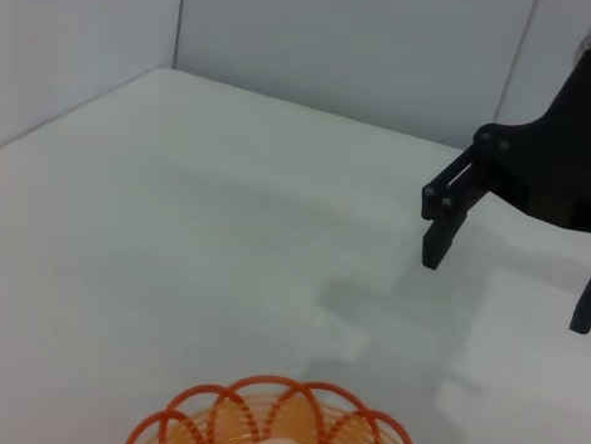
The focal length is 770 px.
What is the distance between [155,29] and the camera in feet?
2.830

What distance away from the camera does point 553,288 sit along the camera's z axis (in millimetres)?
627

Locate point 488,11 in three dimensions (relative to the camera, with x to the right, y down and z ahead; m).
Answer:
(0.203, -0.222, 0.835)

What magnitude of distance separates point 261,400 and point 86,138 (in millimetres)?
396

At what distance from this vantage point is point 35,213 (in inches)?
21.83

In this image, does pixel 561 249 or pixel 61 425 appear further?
pixel 561 249

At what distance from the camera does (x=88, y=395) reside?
403 millimetres

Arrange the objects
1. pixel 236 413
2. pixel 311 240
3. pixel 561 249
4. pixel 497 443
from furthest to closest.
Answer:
pixel 561 249, pixel 311 240, pixel 497 443, pixel 236 413

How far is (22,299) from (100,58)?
361 mm

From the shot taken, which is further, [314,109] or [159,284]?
[314,109]

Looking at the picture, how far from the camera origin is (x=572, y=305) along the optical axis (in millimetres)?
608

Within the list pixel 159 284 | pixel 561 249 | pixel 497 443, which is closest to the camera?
pixel 497 443

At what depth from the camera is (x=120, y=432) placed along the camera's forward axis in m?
0.385

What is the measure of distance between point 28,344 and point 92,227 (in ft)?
0.466

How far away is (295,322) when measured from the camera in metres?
0.505

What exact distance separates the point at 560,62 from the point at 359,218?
13.02 inches

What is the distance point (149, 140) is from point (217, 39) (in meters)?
0.251

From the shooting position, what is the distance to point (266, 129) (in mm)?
803

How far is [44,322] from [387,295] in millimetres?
242

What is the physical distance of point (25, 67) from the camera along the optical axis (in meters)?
0.636

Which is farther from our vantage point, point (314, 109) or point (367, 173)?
point (314, 109)

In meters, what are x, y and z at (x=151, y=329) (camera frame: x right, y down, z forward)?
(-0.088, 0.066, 0.464)

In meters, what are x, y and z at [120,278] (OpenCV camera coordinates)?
(-0.117, 0.037, 0.506)
